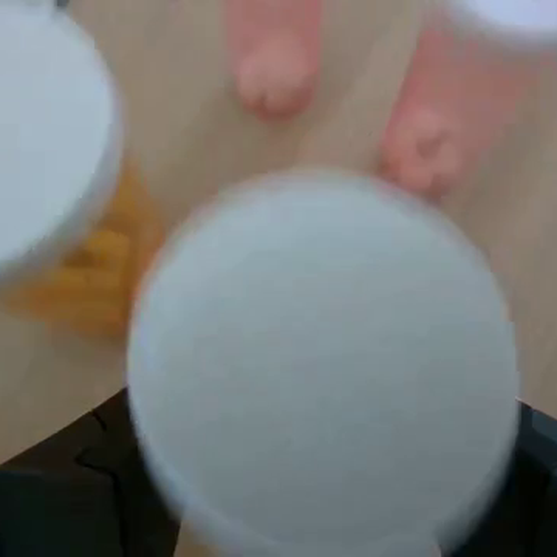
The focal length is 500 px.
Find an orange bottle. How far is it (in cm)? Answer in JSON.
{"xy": [321, 364], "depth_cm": 6.1}
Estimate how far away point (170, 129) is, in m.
0.139
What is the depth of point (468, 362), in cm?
6.1
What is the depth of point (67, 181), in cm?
6.4
